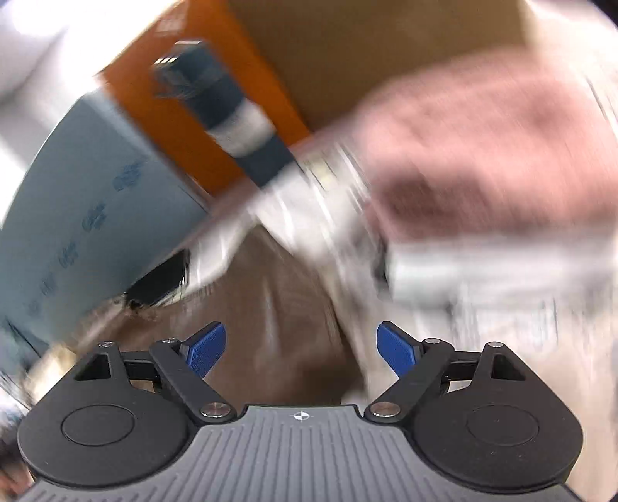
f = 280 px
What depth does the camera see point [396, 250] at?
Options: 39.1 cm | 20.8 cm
20.8 cm
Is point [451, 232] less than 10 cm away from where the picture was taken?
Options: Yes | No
No
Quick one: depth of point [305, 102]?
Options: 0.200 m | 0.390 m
0.390 m
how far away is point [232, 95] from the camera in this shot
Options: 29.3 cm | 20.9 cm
29.3 cm
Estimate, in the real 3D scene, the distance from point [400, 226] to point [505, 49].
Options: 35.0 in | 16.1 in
16.1 in
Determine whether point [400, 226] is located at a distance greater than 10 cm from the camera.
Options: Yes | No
Yes
